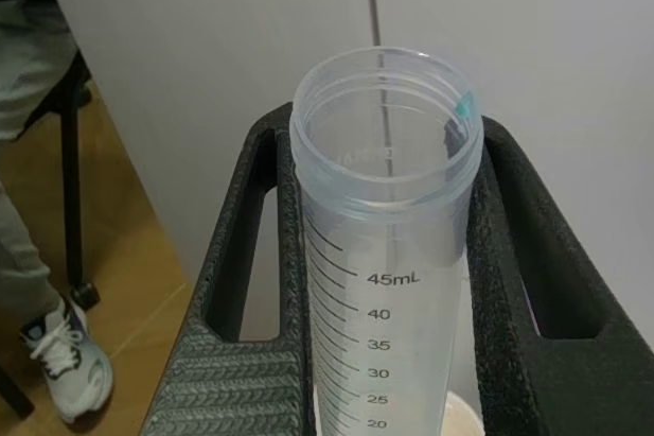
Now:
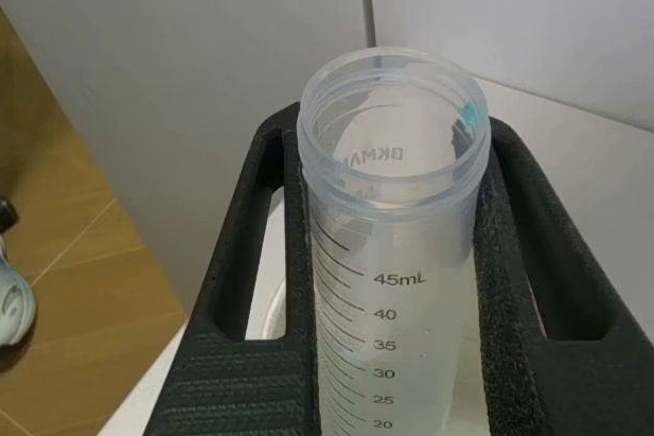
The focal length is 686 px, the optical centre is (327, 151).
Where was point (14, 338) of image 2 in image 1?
[96, 405]
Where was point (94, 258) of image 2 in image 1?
[165, 338]
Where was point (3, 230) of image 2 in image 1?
[87, 309]
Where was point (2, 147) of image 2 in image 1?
[88, 234]
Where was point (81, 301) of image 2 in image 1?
[152, 376]
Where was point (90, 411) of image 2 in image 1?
out of view
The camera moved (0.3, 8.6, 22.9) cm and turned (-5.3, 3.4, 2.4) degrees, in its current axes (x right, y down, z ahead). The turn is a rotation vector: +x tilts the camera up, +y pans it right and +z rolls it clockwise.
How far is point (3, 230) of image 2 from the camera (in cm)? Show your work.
In image 1: (87, 309)
Lens distortion: small
Corrected for the turn = (87, 309) rotated by (5.3, -3.4, -2.4) degrees = (51, 257)
Disparity in x = 51 - 3 = 48 px
Pixels from centre = 51 - 327 = -276 px
Depth = (focal length · move right - pixels from centre · move ahead) / disparity = (686 · 0.3 - (-276) · 22.9) / 48 = (205.8 - (-6320.4)) / 48 = 6526.2 / 48 = 136.0 cm
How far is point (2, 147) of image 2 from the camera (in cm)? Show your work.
In image 1: (88, 234)
Lens distortion: small
Corrected for the turn = (88, 234) rotated by (5.3, -3.4, -2.4) degrees = (46, 182)
Disparity in x = 46 - 2 = 44 px
Pixels from centre = 46 - 327 = -281 px
Depth = (focal length · move right - pixels from centre · move ahead) / disparity = (686 · 0.3 - (-281) · 22.9) / 44 = (205.8 - (-6434.9)) / 44 = 6640.7 / 44 = 150.9 cm
